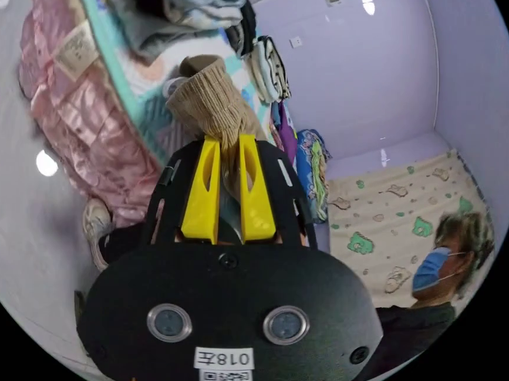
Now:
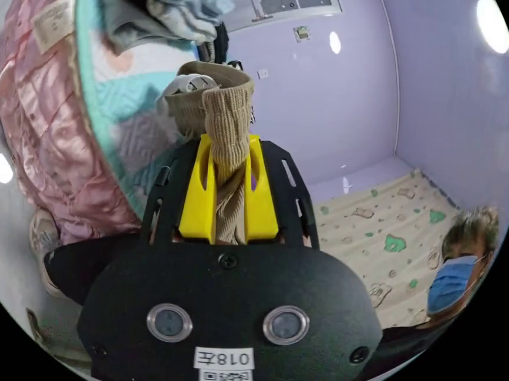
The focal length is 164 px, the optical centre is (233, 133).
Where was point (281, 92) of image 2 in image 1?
[315, 61]
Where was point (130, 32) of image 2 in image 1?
[156, 43]
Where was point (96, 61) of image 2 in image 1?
[130, 77]
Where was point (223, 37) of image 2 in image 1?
[249, 15]
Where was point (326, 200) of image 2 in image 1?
[362, 173]
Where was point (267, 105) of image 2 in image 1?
[302, 74]
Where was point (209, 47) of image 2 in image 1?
[237, 28]
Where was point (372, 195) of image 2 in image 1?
[408, 172]
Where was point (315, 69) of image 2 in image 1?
[349, 34]
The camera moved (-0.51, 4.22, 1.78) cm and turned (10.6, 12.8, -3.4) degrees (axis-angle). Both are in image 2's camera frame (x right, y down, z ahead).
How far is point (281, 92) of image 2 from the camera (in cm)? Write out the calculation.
In image 1: (315, 61)
Lens distortion: too large to triangulate
Depth ~ 184.2 cm
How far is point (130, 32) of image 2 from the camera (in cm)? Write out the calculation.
In image 1: (156, 43)
Lens distortion: too large to triangulate
Depth ~ 18.6 cm
